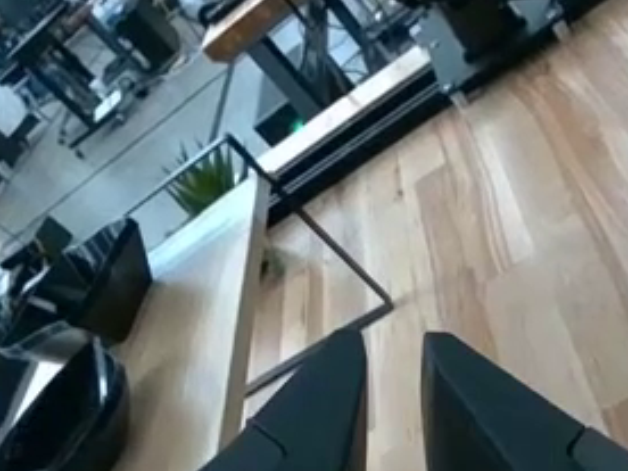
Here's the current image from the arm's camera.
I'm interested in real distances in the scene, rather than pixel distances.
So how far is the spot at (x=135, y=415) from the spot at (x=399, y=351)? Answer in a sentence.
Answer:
It's about 20.6 cm.
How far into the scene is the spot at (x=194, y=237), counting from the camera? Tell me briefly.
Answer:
48.6 cm or so.
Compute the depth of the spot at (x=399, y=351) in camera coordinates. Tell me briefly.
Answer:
Maybe 51.1 cm.
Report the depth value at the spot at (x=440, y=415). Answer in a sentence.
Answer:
Its depth is about 9.1 cm.
